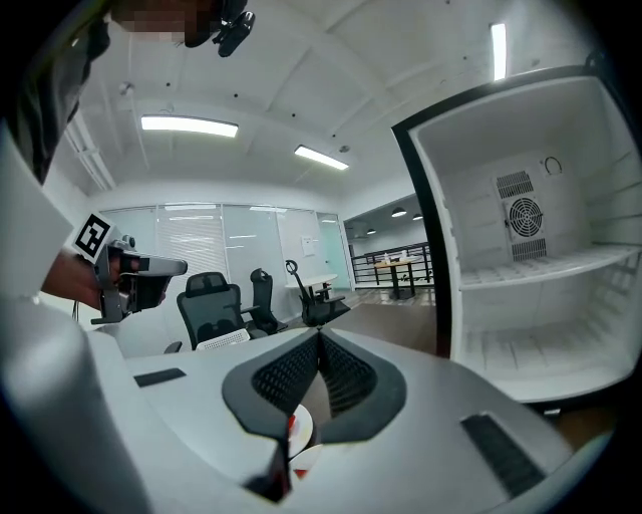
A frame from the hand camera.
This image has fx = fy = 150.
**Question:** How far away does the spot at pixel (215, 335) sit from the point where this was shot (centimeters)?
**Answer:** I'd estimate 100 cm.

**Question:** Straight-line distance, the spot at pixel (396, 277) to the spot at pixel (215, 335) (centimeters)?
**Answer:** That's roughly 304 cm.

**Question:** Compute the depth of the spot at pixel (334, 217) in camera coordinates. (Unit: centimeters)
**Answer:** Around 443 cm.

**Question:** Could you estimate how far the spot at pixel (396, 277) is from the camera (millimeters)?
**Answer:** Its depth is about 2855 mm.

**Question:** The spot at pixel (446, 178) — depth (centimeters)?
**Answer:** 28 cm.

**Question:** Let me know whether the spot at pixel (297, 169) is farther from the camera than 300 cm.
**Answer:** Yes.

